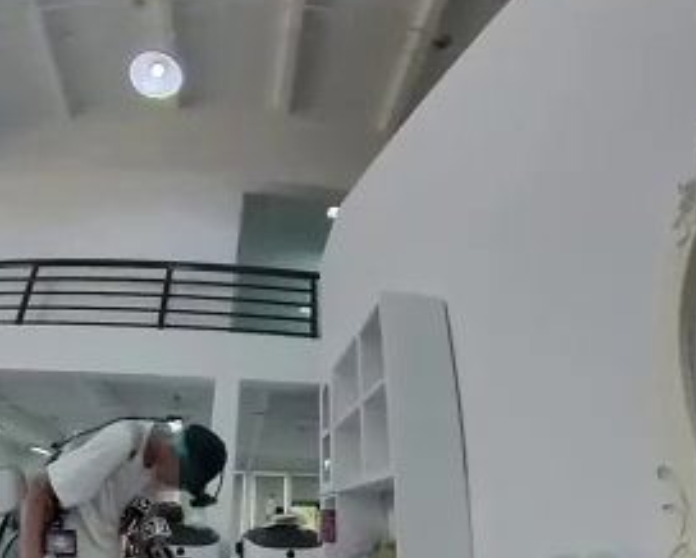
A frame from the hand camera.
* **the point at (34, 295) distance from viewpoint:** 3.3 m
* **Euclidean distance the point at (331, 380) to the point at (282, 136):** 4.4 m
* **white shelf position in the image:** (400, 456)
